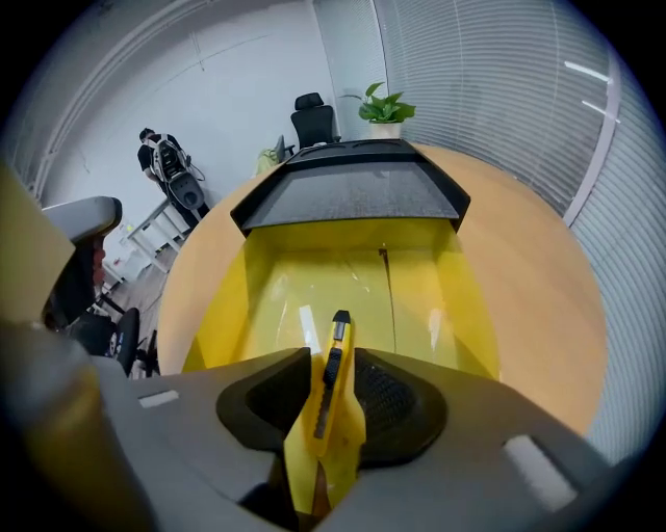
Query: distance camera pixel x=244, y=339
Result: The camera is 13.4cm from pixel x=244, y=339.
Query: Which one is more distant from the lens: the yellow utility knife at x=330, y=390 or the tray floor at x=344, y=282?
Result: The tray floor, by depth.
Query: Estimate the distance from the camera to pixel x=360, y=253.
Result: Depth: 17.7cm.
Query: How far is pixel x=198, y=178 from where the picture was taken?
Result: Approximately 164.4cm.
Query: Tell me the distance between the camera and pixel x=390, y=130.
Result: Pixel x=390, y=130 sits about 38.2cm away.
Query: Give the depth of pixel x=215, y=193 relative to the camera.
Result: 192.0cm from the camera.
Query: How far is pixel x=309, y=170 from me, looking through this camera?
Result: About 18.1cm from the camera.
